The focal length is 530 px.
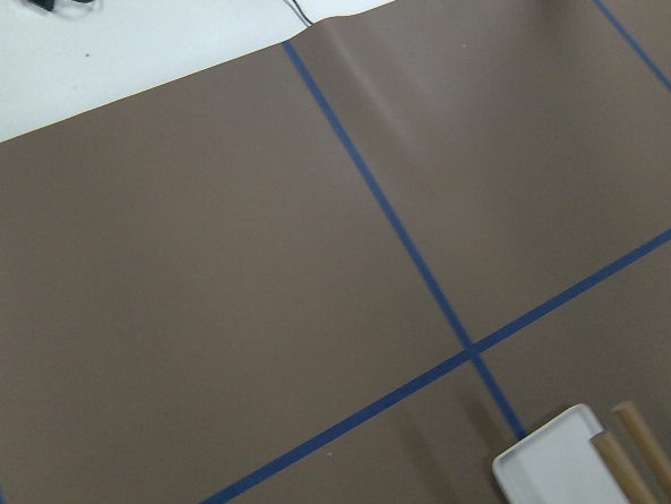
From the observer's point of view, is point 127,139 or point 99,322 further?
point 127,139

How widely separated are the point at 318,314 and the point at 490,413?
18.0 cm

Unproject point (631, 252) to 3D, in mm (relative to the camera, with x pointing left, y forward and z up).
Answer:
(-312, 548, 0)

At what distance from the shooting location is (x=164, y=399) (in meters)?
0.453

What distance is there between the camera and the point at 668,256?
549 mm

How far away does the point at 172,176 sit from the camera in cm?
52.9

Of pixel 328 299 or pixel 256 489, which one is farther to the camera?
pixel 328 299

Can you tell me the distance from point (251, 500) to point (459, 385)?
20.5cm

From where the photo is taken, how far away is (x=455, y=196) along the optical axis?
55.2 cm

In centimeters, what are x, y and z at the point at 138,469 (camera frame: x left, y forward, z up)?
(16.0, 43.2, -17.7)

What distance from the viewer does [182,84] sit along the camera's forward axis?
569 millimetres

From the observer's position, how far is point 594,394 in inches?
19.26

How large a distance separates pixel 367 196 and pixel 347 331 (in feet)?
0.468

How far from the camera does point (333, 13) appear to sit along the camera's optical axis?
30.13 inches

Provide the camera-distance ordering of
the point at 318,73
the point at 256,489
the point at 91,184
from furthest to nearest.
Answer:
the point at 318,73, the point at 91,184, the point at 256,489

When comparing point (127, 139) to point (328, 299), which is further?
point (127, 139)

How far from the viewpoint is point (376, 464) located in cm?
45.0

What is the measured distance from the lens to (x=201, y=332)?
0.477 meters

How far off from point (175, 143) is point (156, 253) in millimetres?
121

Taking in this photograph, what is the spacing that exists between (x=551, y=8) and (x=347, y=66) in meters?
0.286

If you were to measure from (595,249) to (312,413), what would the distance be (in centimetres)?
33.6

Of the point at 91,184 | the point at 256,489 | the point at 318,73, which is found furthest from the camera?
the point at 318,73

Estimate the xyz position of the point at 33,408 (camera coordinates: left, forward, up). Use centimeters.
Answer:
(25.1, 44.1, -13.0)
